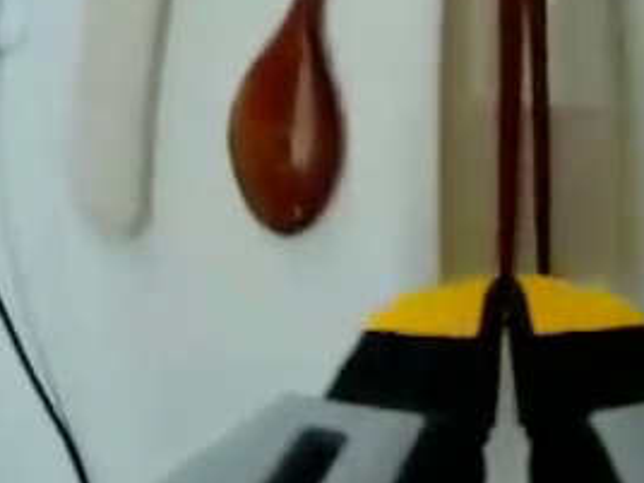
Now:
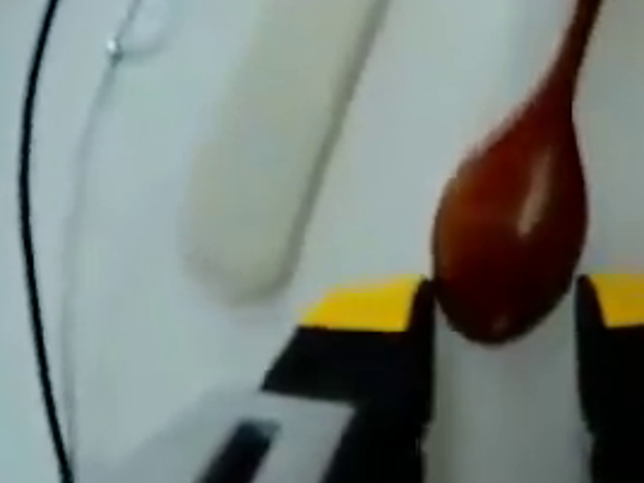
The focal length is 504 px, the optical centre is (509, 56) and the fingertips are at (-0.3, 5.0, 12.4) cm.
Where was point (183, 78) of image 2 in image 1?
[46, 58]
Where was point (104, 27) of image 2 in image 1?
out of view
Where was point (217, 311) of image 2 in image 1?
[112, 250]
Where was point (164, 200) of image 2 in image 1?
[55, 168]
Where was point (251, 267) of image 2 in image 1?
[117, 203]
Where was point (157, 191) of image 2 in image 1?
[49, 162]
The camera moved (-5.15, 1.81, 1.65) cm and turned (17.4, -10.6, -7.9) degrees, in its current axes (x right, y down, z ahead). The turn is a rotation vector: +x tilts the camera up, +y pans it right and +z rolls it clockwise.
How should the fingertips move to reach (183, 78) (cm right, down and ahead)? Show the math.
In image 1: (46, 58)
Lens distortion: too large to triangulate
Depth ≈ 18.5 cm
Right of the camera ≈ -14.1 cm
Down from the camera ≈ 1.0 cm
Offset = (right, down, depth) − fingertips = (-14.1, 1.0, 18.5) − (-0.3, 5.0, 12.4) = (-13.8, -4.0, 6.1) cm
Would closing now pinch that exact spot? no
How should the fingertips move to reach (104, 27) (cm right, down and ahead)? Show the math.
In image 1: out of view, so can't triangulate
Depth ≈ 22.0 cm
Right of the camera ≈ -23.3 cm
Down from the camera ≈ -1.6 cm
Offset = (right, down, depth) − fingertips = (-23.3, -1.6, 22.0) − (-0.3, 5.0, 12.4) = (-23.0, -6.6, 9.6) cm
Would closing now pinch that exact spot? no
